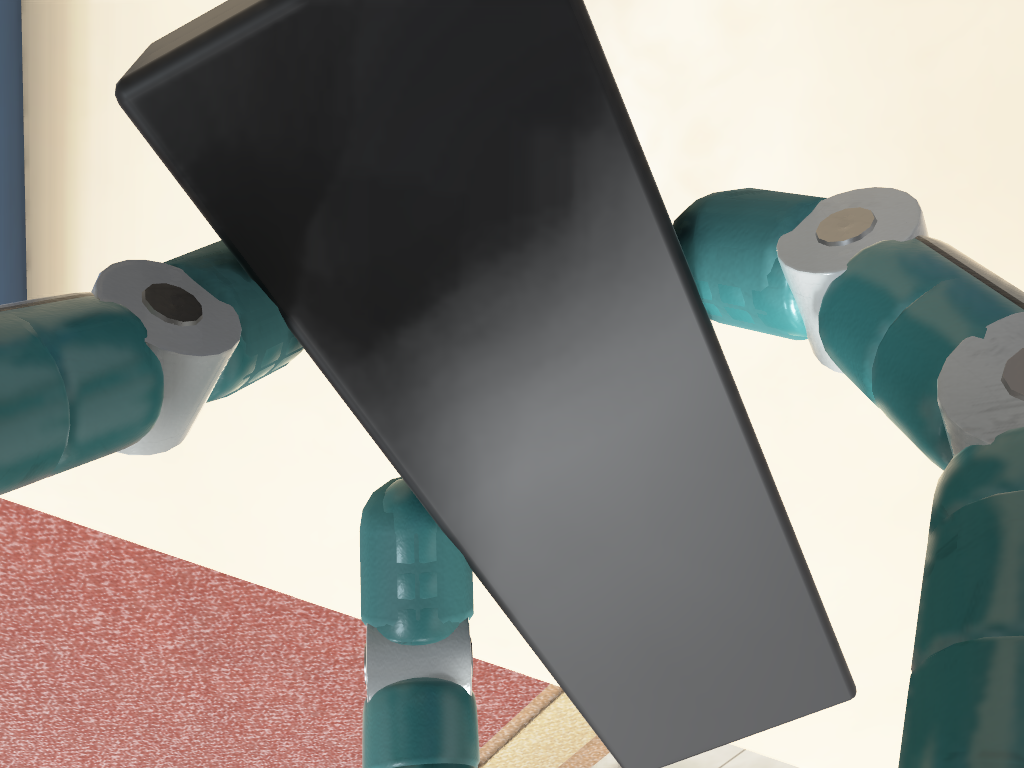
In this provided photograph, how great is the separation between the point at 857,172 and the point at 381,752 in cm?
30.7

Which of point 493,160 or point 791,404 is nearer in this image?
point 493,160

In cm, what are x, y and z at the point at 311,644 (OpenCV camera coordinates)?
(-31.6, 41.1, 139.1)

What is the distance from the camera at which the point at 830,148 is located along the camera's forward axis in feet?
1.137

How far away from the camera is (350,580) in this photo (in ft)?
1.591

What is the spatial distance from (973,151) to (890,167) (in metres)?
0.033

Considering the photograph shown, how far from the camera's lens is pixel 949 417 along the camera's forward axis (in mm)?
74

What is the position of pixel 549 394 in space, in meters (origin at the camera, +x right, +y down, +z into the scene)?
(0.005, 0.001, 0.123)

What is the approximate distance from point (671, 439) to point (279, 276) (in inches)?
2.38

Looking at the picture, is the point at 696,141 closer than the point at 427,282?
No

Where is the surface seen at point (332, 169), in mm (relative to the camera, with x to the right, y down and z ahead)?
(-21, -25, 101)

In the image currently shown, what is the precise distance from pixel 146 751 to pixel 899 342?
1.737 m

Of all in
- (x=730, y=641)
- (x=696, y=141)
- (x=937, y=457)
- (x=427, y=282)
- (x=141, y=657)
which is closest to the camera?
(x=937, y=457)

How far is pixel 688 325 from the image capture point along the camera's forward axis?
4.68 inches

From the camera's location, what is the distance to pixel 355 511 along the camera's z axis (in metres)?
0.453

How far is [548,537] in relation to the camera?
0.456 ft

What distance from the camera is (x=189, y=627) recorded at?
4.426 feet

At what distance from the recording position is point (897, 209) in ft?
0.326

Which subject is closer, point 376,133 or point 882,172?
point 376,133

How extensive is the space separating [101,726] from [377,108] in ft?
5.475

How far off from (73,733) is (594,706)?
64.09 inches

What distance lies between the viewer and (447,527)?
136mm

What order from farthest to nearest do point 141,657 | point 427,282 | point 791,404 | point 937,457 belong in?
point 141,657 > point 791,404 > point 427,282 > point 937,457
